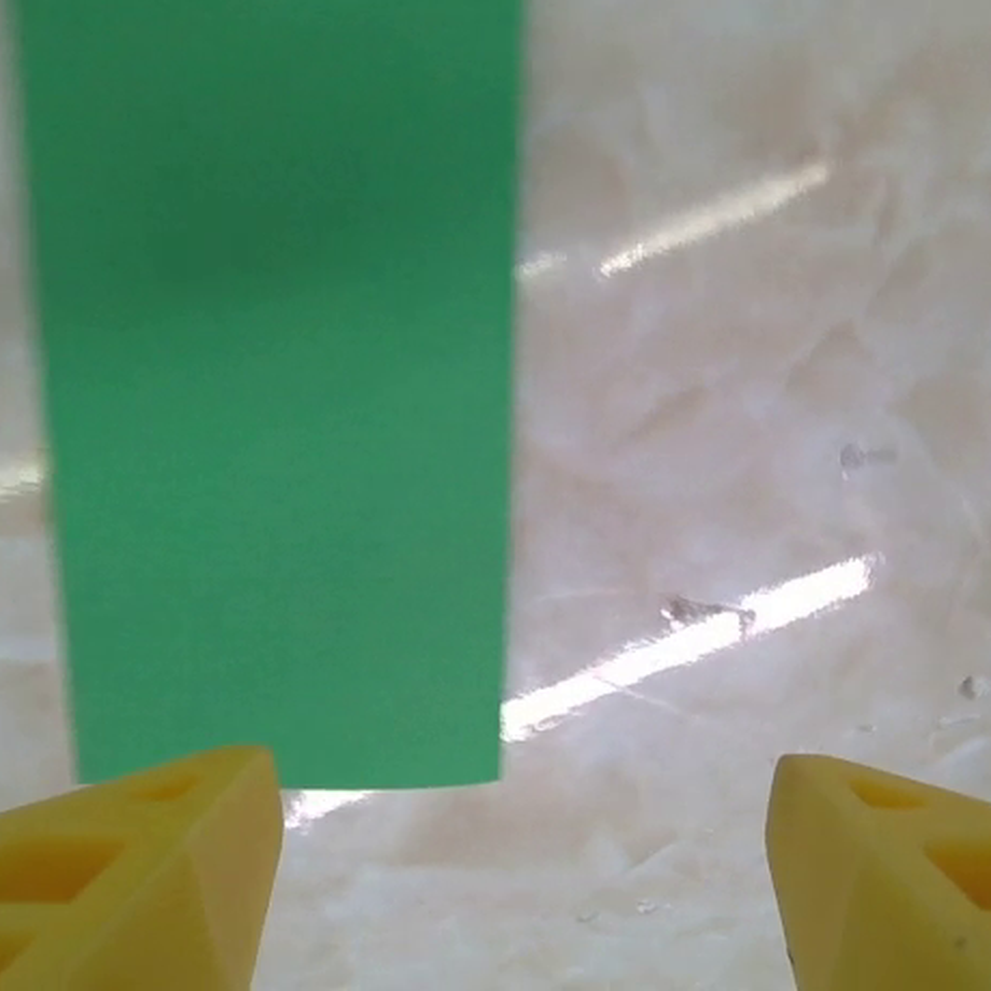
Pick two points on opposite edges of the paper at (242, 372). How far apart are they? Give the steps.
Actual span ≈ 9.4 cm
Endpoints: (46, 372), (511, 372)
Span in pixels = 511 - 46 = 465 px
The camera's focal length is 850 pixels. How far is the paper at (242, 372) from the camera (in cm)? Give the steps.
Depth = focal length · actual span / span in pixels = 850 · 9.4 / 465 = 17.2 cm
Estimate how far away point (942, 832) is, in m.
0.071
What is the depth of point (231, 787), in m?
0.080
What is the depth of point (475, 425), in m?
0.182
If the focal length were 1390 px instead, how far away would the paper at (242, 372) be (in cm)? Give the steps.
Depth = focal length · actual span / span in pixels = 1390 · 9.4 / 465 = 28.1 cm
